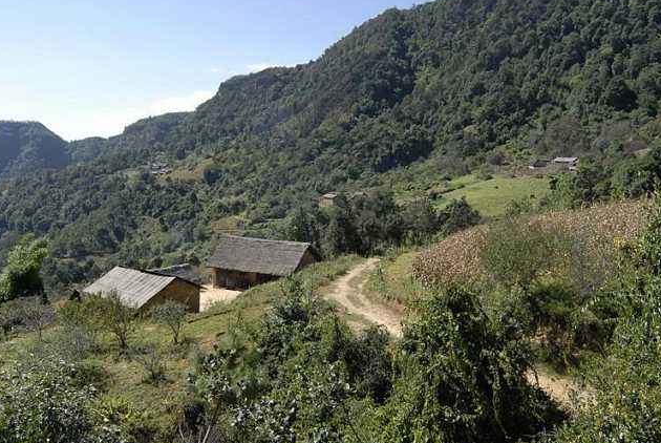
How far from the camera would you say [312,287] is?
19860mm

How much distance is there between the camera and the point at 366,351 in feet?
40.4

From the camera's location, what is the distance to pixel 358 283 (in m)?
22.4

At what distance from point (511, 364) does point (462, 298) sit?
1.63 metres

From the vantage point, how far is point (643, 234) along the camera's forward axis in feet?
31.1

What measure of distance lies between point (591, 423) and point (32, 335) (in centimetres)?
2096

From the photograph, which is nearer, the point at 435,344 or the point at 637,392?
the point at 637,392

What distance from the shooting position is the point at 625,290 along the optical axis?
31.1 ft

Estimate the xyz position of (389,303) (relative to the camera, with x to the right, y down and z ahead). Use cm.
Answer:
(228, 317, 1870)

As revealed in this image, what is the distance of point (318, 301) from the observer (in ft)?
55.8

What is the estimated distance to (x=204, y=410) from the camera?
40.7ft

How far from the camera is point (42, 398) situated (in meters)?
6.81

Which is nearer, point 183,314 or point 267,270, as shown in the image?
point 183,314

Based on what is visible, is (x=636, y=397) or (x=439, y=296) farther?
(x=439, y=296)

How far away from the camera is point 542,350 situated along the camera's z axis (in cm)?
1258

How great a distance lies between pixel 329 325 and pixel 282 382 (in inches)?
77.6

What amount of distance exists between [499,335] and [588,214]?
12.4 meters

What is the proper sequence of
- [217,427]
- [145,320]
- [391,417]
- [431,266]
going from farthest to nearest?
[145,320]
[431,266]
[217,427]
[391,417]

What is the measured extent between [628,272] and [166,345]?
14.2 metres

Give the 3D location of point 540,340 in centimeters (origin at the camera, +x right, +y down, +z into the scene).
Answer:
(564, 320, 1303)

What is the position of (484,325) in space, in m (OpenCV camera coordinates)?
(3.10, 2.11, 9.80)

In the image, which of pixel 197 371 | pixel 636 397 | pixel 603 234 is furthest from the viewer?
pixel 603 234

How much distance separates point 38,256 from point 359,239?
70.9 ft
